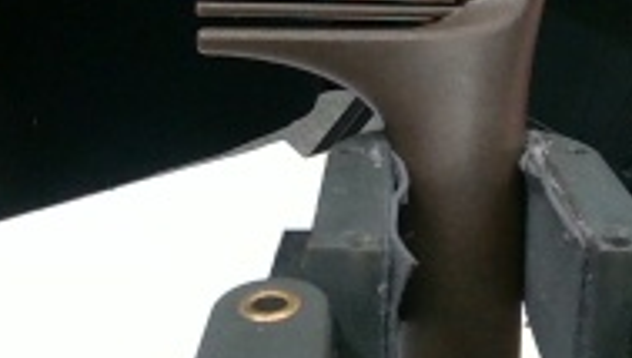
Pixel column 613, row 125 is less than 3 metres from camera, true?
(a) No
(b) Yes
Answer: (b)
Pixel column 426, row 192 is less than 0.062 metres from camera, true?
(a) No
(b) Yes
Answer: (a)
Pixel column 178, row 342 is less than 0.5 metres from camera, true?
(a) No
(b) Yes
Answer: (b)
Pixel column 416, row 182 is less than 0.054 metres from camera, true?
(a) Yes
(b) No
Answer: (b)
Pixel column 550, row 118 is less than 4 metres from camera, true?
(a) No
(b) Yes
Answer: (b)
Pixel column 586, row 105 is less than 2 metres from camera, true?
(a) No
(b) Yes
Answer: (b)
